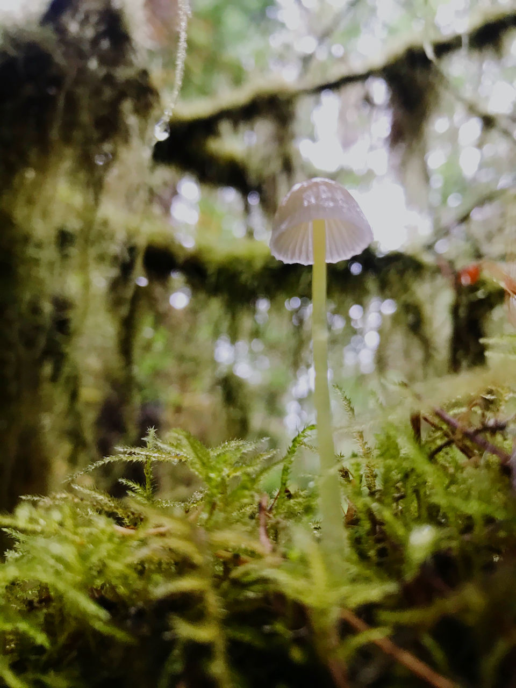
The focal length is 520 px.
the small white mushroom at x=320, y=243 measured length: 5 cm
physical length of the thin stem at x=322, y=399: 4 cm
